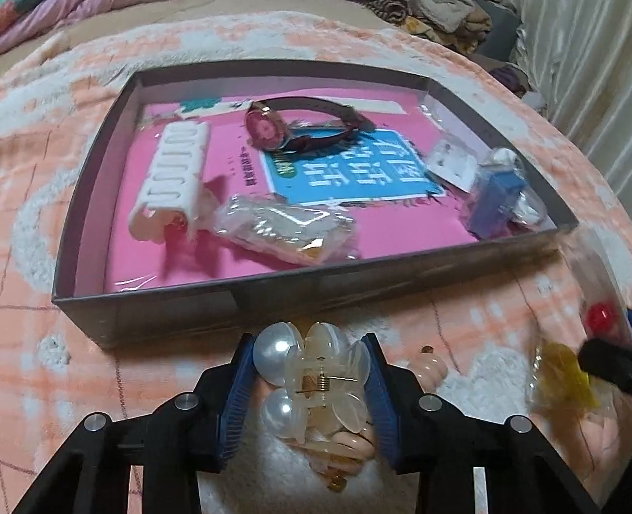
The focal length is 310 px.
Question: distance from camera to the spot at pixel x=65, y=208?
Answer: 14.7 centimetres

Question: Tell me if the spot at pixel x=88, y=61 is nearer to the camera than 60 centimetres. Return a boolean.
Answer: true

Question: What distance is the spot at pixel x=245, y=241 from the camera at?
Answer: 13.9 centimetres

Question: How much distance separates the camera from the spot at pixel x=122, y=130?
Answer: 17.6 centimetres

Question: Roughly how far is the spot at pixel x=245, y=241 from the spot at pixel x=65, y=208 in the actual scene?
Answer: 12.6 centimetres

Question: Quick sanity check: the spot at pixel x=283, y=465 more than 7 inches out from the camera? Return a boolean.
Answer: false

